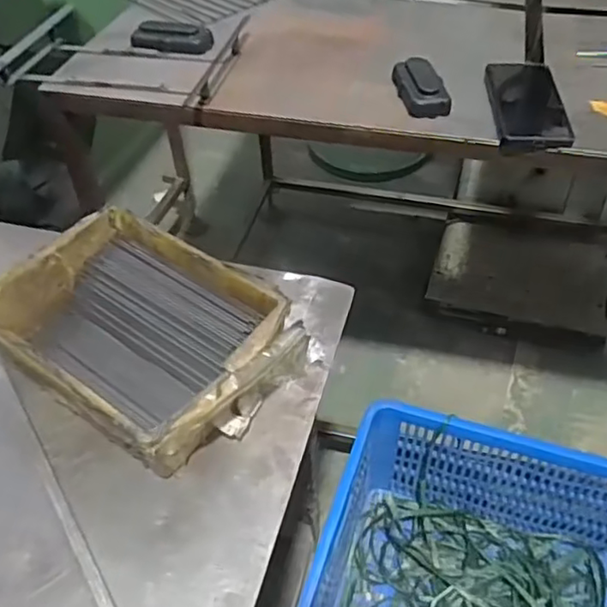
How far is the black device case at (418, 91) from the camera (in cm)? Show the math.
Endpoints: (408, 58), (435, 118)
True size ≈ 7.8 cm
Apparent size = √((435 - 408)² + (118 - 58)²) = 66 px
Focal length ≈ 610 px
Depth = focal length × true size / apparent size = 610 × 7.8 / 66 = 72.1 cm
